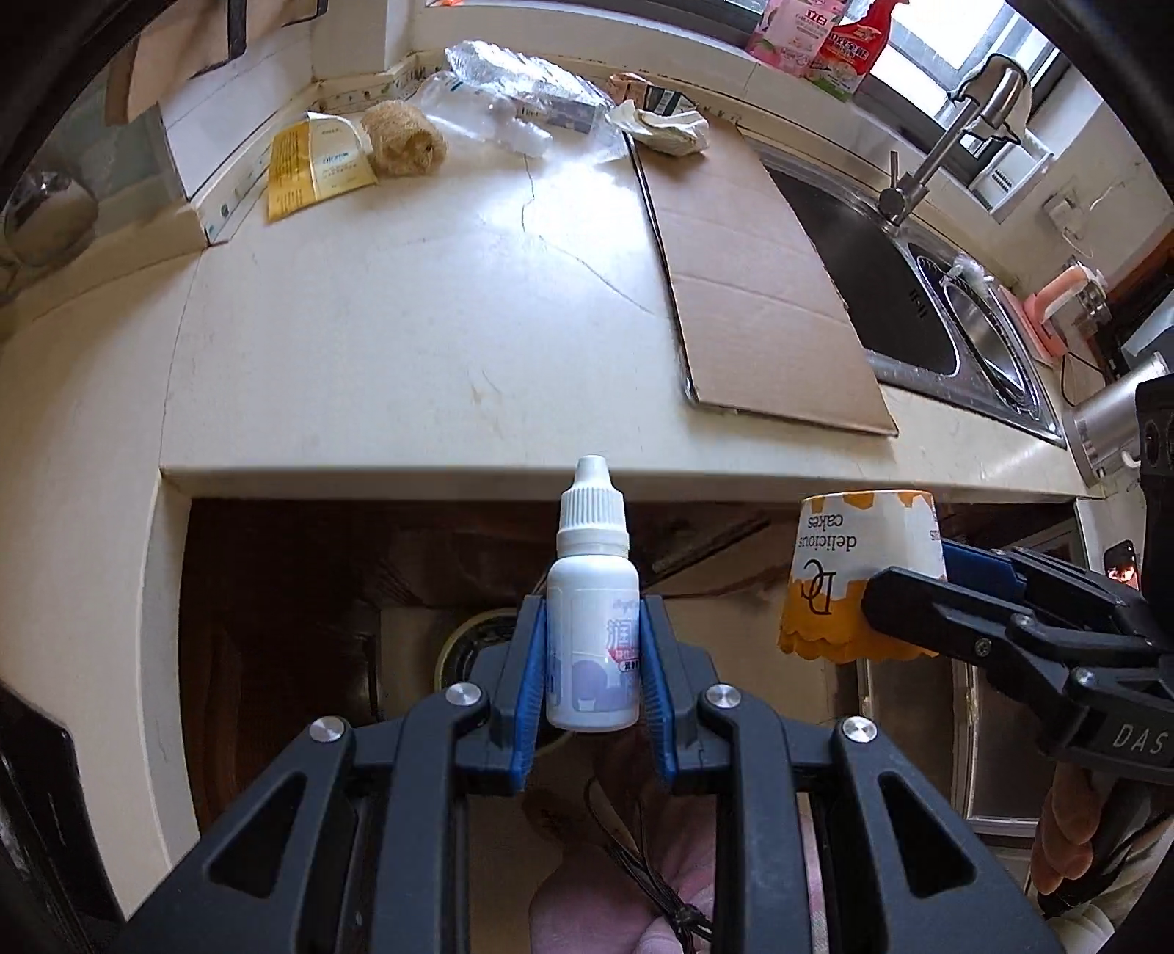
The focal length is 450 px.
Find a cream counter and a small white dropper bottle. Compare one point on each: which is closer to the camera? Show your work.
Cream counter: at (412, 331), depth ≈ 21.6 cm
Small white dropper bottle: at (593, 632), depth ≈ 10.5 cm
Compare the depths: 10.5 < 21.6
Answer: small white dropper bottle
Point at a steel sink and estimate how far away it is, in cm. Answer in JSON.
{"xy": [918, 294], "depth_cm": 44.7}
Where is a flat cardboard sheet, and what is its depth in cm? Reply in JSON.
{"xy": [742, 272], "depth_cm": 28.0}
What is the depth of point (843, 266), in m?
0.55
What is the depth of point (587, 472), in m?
0.12
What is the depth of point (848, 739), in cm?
6.1
